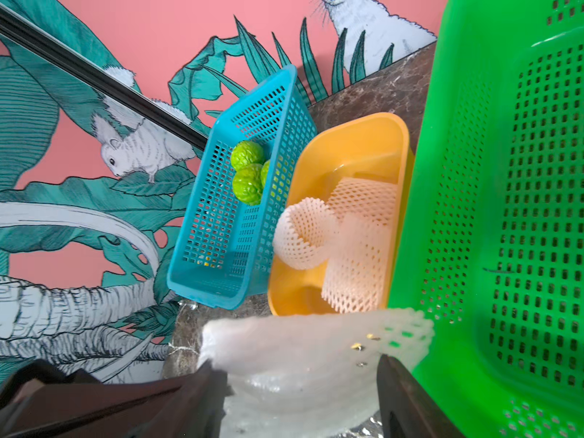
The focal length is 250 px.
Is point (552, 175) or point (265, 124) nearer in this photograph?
point (552, 175)

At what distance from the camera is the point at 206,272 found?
0.490 m

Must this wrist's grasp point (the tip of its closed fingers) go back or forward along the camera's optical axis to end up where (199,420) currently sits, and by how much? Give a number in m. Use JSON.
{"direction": "back", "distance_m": 0.027}

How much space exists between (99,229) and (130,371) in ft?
1.058

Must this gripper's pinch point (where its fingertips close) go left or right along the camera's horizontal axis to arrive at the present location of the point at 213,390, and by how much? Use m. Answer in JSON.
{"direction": "left", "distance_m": 0.028}

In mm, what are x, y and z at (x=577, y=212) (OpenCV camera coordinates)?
(226, -5, 187)

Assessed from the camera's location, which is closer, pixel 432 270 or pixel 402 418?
pixel 402 418

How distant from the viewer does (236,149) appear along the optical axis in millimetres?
506

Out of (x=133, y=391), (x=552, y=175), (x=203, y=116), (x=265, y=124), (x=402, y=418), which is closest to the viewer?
(x=402, y=418)

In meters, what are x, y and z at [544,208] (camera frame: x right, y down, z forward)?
(0.214, -0.008, 0.201)

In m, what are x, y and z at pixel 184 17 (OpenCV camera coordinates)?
(-0.180, -0.318, 0.428)

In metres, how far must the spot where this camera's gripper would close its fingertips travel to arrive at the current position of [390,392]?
0.033

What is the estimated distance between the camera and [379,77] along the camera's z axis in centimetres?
39.0

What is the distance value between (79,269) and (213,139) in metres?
0.393

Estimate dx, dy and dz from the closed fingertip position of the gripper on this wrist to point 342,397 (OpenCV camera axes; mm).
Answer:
(18, 20, 11)

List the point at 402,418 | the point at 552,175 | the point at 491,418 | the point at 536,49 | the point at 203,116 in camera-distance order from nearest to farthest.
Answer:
the point at 402,418, the point at 491,418, the point at 552,175, the point at 536,49, the point at 203,116

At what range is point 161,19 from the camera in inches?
17.41

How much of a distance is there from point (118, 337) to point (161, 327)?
91 millimetres

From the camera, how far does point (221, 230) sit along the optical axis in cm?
53.2

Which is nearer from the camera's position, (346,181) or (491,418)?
(491,418)

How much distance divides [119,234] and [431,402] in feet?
2.289

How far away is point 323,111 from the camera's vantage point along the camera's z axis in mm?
462

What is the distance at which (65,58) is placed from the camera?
54.6 centimetres

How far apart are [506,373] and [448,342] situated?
0.174ft

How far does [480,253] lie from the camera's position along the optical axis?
0.220m

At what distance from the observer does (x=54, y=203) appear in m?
0.526

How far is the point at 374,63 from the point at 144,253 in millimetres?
645
